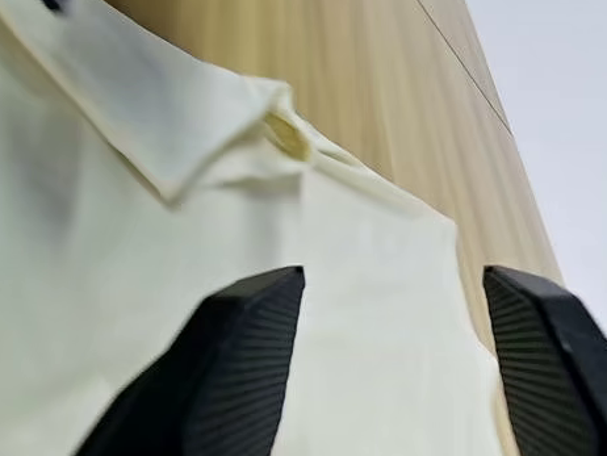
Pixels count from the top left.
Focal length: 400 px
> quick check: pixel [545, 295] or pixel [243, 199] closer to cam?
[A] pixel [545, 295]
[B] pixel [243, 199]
[A]
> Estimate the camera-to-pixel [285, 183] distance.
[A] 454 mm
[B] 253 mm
[B]
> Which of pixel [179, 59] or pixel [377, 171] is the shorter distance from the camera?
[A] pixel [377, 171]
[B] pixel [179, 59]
[B]
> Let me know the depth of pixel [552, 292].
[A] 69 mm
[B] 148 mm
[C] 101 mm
[A]
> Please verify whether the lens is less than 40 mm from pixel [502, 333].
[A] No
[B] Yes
[A]
